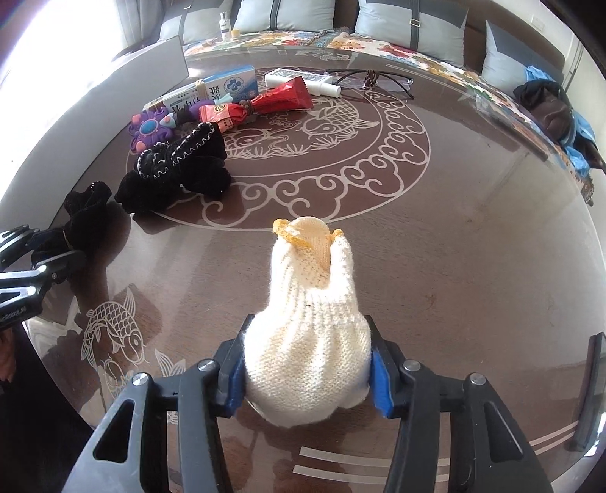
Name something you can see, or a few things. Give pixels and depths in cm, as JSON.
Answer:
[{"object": "cream knitted glove", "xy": [311, 303], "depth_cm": 9.8}, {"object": "white tube", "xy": [319, 87], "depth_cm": 22.6}]

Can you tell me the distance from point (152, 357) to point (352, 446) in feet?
0.435

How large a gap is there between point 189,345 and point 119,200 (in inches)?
5.13

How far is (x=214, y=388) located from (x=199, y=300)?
75 mm

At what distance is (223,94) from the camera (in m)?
0.212

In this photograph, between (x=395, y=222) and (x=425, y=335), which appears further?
(x=395, y=222)

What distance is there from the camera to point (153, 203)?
149mm

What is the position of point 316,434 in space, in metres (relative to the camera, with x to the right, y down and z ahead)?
(0.005, 0.095, 0.102)

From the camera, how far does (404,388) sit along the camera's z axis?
7.0 cm

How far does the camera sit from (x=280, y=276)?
0.105 metres

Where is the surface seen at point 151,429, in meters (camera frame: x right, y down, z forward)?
(-0.049, 0.054, 0.046)

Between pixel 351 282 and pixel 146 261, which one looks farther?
pixel 146 261

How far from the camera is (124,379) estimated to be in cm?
10.6

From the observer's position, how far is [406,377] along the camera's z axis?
72 millimetres

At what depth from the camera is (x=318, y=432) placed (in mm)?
102

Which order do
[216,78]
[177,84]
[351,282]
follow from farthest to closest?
[177,84]
[216,78]
[351,282]

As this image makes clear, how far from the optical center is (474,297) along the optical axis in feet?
0.440

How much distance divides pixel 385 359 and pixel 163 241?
0.163 m
